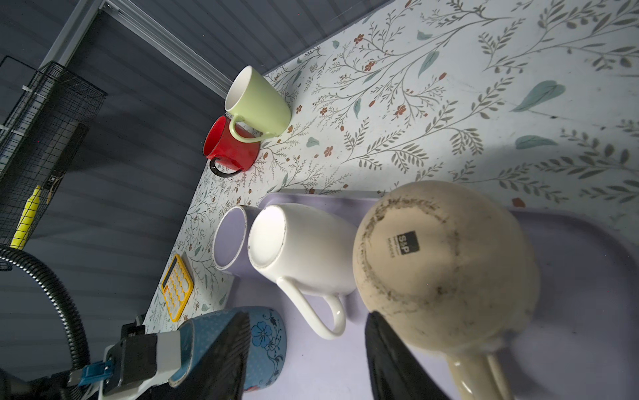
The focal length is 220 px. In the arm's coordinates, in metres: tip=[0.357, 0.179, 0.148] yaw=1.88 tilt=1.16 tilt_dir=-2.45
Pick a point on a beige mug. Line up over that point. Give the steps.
Beige mug: pixel (444, 267)
Spot straight below the gripper: (415, 330)
Error right in the picture: about 0.050 m
Error up in the picture: about 0.021 m
Picture right, in the arm's axes = (cos(yaw), sin(yaw)) = (cos(1.88), sin(1.88)) = (-0.304, 0.953)
Picture up, in the arm's axes = (-sin(yaw), cos(yaw)) = (-0.953, -0.304)
Move = error right * picture right + error up * picture up = 0.050 * (-0.304, 0.953) + 0.021 * (-0.953, -0.304) = (-0.035, 0.041) m
Goal = tip + move = (0.357, 0.179) + (-0.035, 0.041) = (0.322, 0.220) m
Length of the move = sqrt((-0.035)^2 + 0.041^2) = 0.054 m
Lined up before the move (within 0.02 m)? 0.054 >= 0.02, so no
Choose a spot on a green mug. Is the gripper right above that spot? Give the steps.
Green mug: pixel (256, 104)
Spot straight below the gripper: (415, 330)
Error right in the picture: about -0.155 m
Error up in the picture: about 0.313 m
Picture right, in the arm's axes = (cos(yaw), sin(yaw)) = (cos(1.88), sin(1.88)) = (-0.304, 0.953)
Picture up, in the arm's axes = (-sin(yaw), cos(yaw)) = (-0.953, -0.304)
Move = error right * picture right + error up * picture up = -0.155 * (-0.304, 0.953) + 0.313 * (-0.953, -0.304) = (-0.251, -0.243) m
Goal = tip + move = (0.357, 0.179) + (-0.251, -0.243) = (0.106, -0.064) m
Length of the move = sqrt((-0.251)^2 + (-0.243)^2) = 0.349 m
Lined up (within 0.02 m)? 0.349 >= 0.02, so no
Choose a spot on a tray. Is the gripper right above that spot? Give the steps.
Tray: pixel (571, 357)
Spot straight below the gripper: (415, 330)
Error right in the picture: about 0.084 m
Error up in the picture: about -0.015 m
Picture right, in the arm's axes = (cos(yaw), sin(yaw)) = (cos(1.88), sin(1.88)) = (-0.304, 0.953)
Picture up, in the arm's axes = (-sin(yaw), cos(yaw)) = (-0.953, -0.304)
Move = error right * picture right + error up * picture up = 0.084 * (-0.304, 0.953) + (-0.015) * (-0.953, -0.304) = (-0.011, 0.085) m
Goal = tip + move = (0.357, 0.179) + (-0.011, 0.085) = (0.346, 0.264) m
Length of the move = sqrt((-0.011)^2 + 0.085^2) = 0.086 m
Lined up (within 0.02 m)? 0.086 >= 0.02, so no
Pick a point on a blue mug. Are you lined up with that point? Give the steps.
Blue mug: pixel (200, 329)
Spot straight below the gripper: (415, 330)
Error right in the picture: about -0.181 m
Error up in the picture: about 0.004 m
Picture right, in the arm's axes = (cos(yaw), sin(yaw)) = (cos(1.88), sin(1.88)) = (-0.304, 0.953)
Picture up, in the arm's axes = (-sin(yaw), cos(yaw)) = (-0.953, -0.304)
Move = error right * picture right + error up * picture up = -0.181 * (-0.304, 0.953) + 0.004 * (-0.953, -0.304) = (0.051, -0.174) m
Goal = tip + move = (0.357, 0.179) + (0.051, -0.174) = (0.408, 0.005) m
Length of the move = sqrt(0.051^2 + (-0.174)^2) = 0.181 m
Lined up (within 0.02 m)? 0.181 >= 0.02, so no
